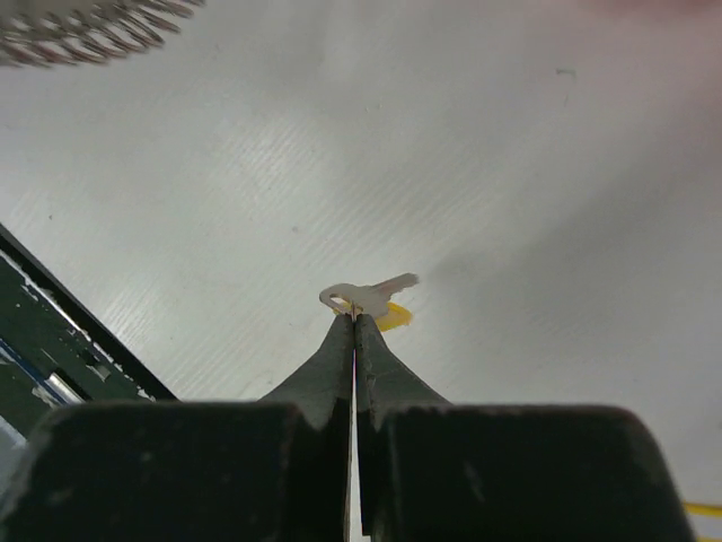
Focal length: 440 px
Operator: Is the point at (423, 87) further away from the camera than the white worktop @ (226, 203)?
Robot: No
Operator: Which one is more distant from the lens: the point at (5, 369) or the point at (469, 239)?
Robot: The point at (5, 369)
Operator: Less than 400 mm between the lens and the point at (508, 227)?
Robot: Yes
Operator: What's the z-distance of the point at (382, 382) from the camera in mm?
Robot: 88 mm
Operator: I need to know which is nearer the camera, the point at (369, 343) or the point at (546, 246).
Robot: The point at (369, 343)
